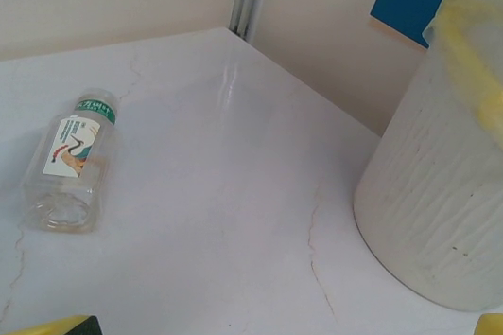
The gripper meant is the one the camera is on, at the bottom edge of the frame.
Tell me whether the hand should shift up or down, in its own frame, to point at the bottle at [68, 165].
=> down
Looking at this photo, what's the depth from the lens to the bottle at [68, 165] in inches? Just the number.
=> 11.6
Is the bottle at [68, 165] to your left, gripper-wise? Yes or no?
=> yes
